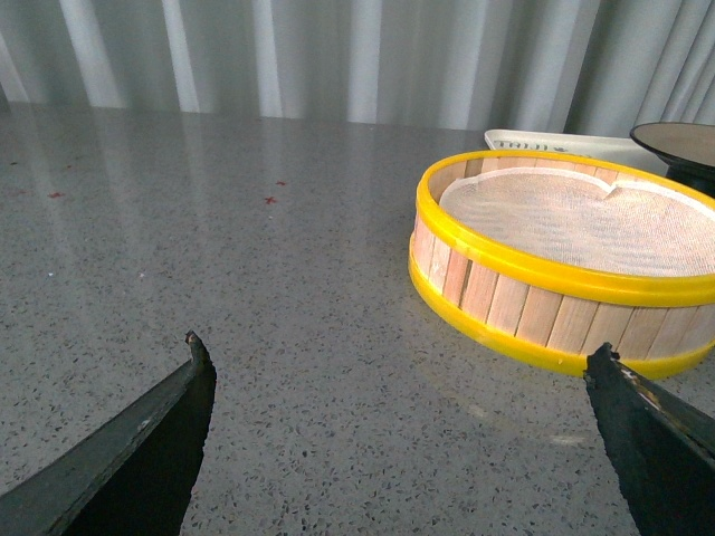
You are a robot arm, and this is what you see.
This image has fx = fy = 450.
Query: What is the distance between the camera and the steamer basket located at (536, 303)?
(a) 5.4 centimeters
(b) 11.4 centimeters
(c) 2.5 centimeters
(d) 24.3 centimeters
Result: (d)
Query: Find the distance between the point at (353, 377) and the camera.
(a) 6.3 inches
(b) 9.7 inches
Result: (b)
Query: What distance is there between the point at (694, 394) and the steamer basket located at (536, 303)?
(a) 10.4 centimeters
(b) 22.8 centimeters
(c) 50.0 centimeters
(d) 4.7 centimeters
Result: (a)
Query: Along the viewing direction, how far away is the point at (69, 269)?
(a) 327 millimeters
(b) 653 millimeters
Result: (a)
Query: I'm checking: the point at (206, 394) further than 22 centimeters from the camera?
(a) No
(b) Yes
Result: (a)
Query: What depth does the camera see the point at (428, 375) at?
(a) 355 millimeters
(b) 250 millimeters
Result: (b)
